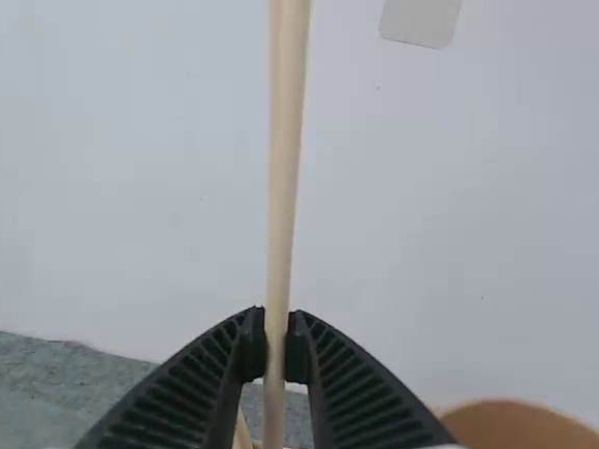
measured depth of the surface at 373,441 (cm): 8.2
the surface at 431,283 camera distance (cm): 41.1
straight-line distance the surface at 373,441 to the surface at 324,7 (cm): 36.0
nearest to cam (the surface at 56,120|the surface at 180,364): surface at 180,364
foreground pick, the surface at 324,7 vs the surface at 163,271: surface at 324,7
